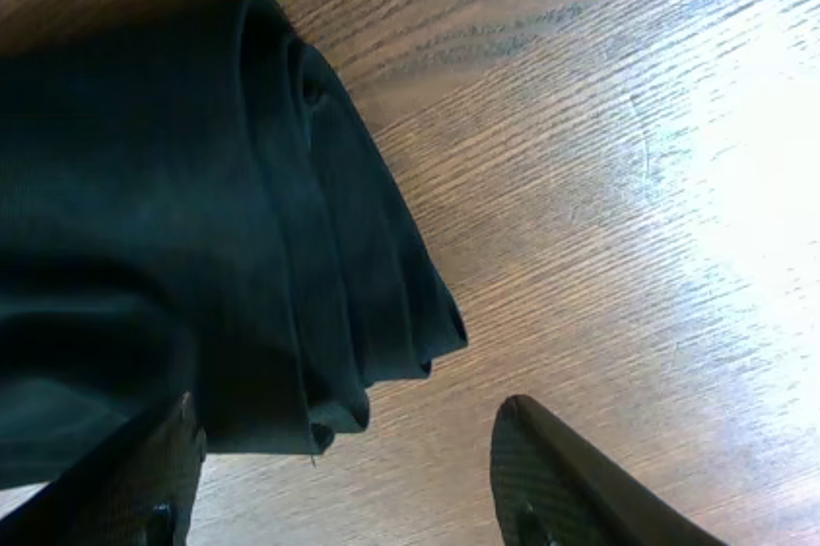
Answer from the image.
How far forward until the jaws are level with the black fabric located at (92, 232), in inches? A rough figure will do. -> 3 inches.
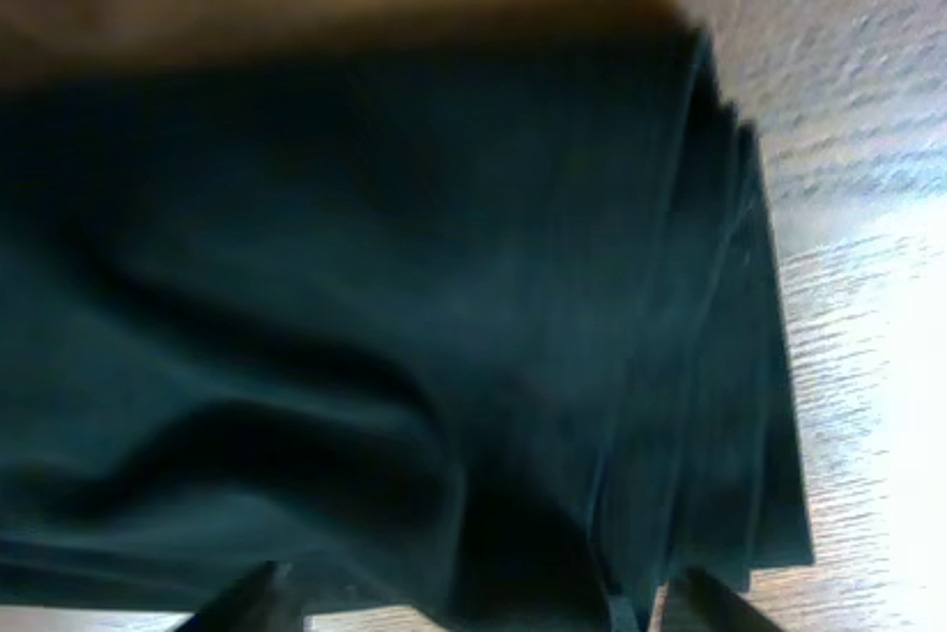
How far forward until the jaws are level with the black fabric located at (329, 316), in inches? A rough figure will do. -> 3 inches.
